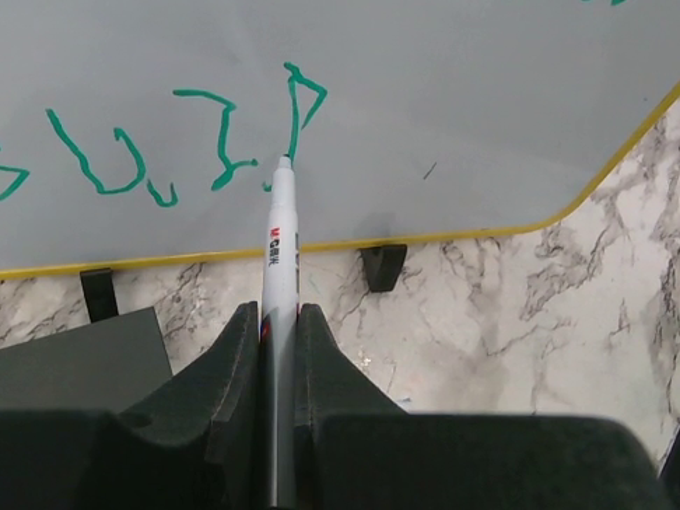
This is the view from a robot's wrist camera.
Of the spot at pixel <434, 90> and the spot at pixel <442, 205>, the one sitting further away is the spot at pixel <442, 205>.
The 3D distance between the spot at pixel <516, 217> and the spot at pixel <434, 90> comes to 118 mm.
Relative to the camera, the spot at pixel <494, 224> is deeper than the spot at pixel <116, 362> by 70 mm.
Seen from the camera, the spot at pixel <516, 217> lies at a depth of 302 mm.
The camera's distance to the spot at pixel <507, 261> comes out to 332 mm.
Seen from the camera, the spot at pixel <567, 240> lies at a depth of 349 mm.
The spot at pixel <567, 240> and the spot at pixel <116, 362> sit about 271 mm from each other.
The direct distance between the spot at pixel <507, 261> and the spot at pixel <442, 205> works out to 80 mm.
